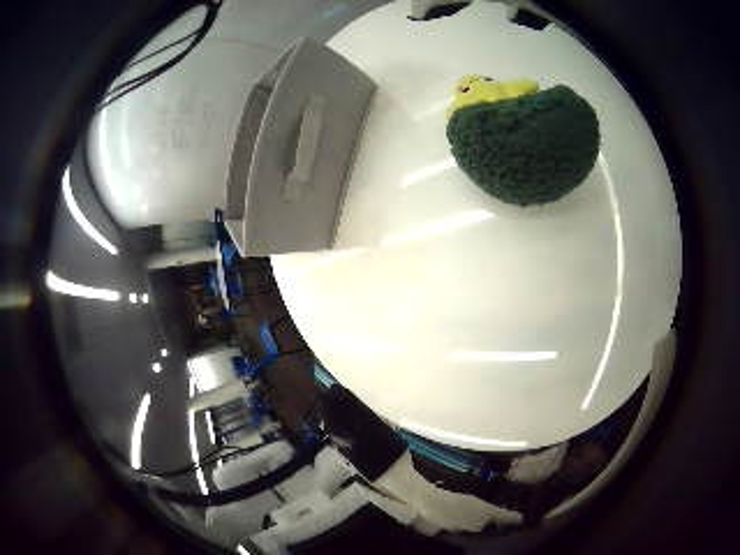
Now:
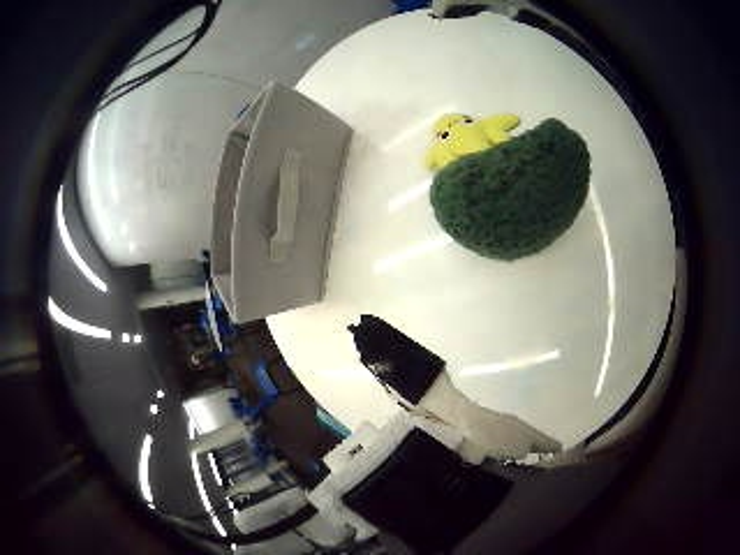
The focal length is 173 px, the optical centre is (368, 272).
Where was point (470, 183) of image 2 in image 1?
[486, 118]
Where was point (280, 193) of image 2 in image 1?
[302, 132]
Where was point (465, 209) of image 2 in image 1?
[480, 137]
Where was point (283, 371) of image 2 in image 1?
[286, 331]
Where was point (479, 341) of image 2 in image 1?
[487, 294]
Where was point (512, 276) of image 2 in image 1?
[525, 230]
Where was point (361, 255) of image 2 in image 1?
[376, 202]
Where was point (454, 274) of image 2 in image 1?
[467, 222]
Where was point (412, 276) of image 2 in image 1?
[425, 222]
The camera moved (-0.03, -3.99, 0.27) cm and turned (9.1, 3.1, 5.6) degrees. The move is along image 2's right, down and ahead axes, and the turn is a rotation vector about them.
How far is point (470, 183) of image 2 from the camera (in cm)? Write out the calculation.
In image 1: (486, 118)
Lens distortion: too large to triangulate
Depth by eye ≈ 8.9 cm
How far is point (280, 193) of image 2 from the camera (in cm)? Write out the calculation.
In image 1: (302, 132)
Lens distortion: too large to triangulate
Depth by eye ≈ 18.5 cm
